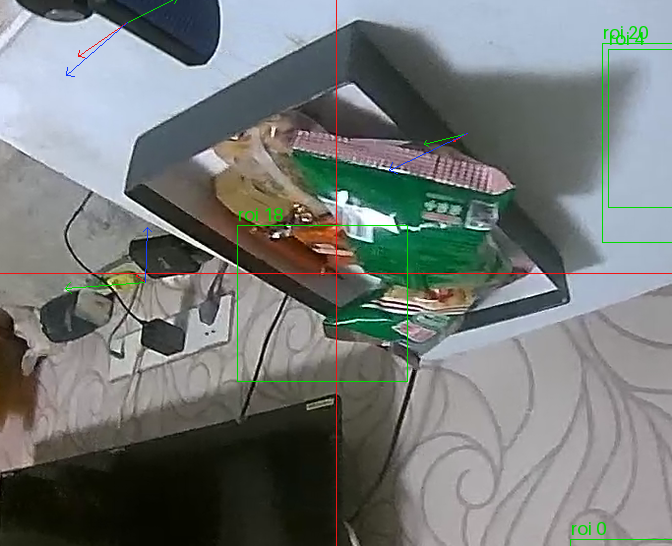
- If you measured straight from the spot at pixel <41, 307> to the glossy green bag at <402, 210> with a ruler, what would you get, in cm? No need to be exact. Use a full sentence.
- The segment joining the spot at pixel <41, 307> and the glossy green bag at <402, 210> has a length of 130 cm.
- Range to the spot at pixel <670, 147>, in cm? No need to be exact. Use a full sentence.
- The spot at pixel <670, 147> has a depth from the camera of 43 cm.
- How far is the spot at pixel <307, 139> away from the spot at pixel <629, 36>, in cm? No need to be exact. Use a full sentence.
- The real-world distance between the spot at pixel <307, 139> and the spot at pixel <629, 36> is approximately 18 cm.
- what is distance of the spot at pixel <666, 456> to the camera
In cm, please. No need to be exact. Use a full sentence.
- From where the picture was taken, the spot at pixel <666, 456> is about 66 cm away.
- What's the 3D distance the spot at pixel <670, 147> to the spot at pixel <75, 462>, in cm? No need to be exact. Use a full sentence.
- A string stretched from the spot at pixel <670, 147> to the spot at pixel <75, 462> would measure 110 cm.
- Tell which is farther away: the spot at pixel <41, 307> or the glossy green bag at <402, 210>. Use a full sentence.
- Of the spot at pixel <41, 307> and the glossy green bag at <402, 210>, the one sitting further away is the spot at pixel <41, 307>.
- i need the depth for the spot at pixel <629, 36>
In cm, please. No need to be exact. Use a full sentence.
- The estimated depth of the spot at pixel <629, 36> from the camera is 35 cm.
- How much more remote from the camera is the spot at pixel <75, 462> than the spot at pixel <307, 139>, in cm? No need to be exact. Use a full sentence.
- The camera's distance to the spot at pixel <75, 462> is greater than its distance to the spot at pixel <307, 139> by 84 cm.
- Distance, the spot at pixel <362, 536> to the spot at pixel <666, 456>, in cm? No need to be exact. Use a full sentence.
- The real-world distance between the spot at pixel <362, 536> and the spot at pixel <666, 456> is approximately 39 cm.
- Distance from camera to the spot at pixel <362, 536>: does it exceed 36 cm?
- yes
